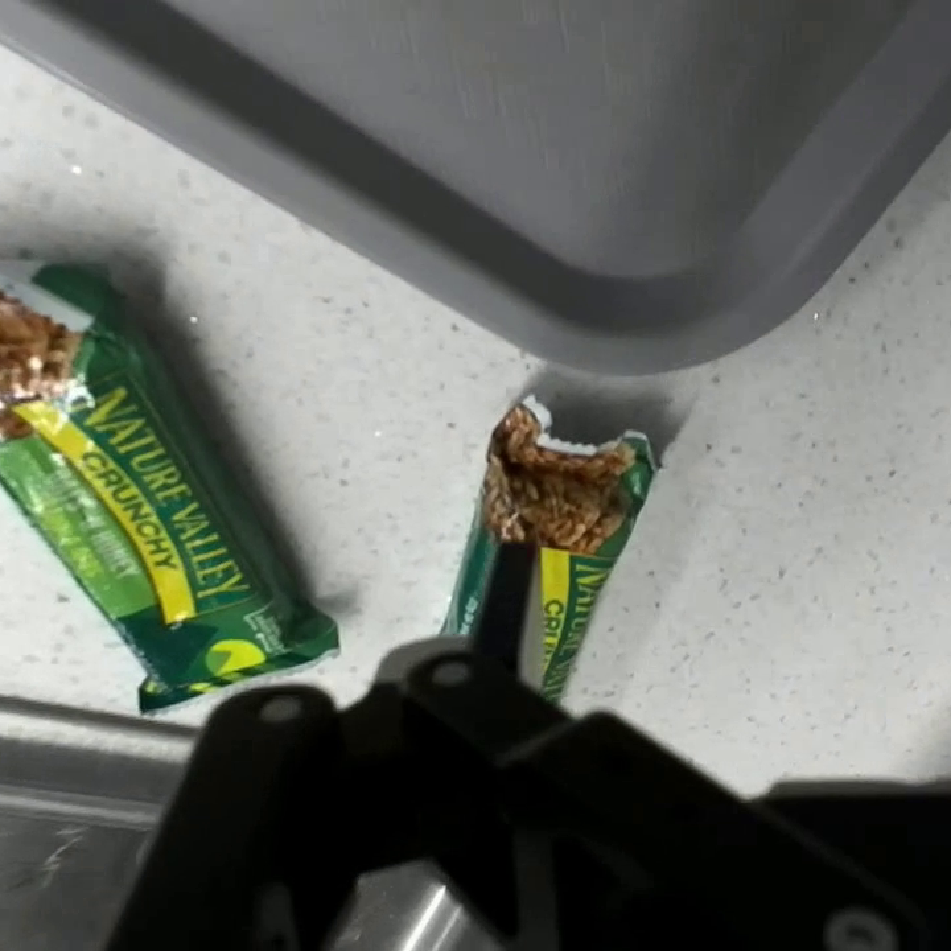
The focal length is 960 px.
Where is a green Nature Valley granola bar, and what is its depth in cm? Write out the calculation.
Pixel: (9, 334)
Edge pixels: (23, 512), (179, 400)
Size in pixels = sqrt((179 - 23)**2 + (512 - 400)**2) = 192 px
True size ~ 4.3 cm
Depth = focal length * true size / size in pixels = 960 * 4.3 / 192 = 21.5 cm
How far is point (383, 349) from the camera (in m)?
0.241
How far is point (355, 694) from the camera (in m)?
0.297
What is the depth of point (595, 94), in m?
0.219
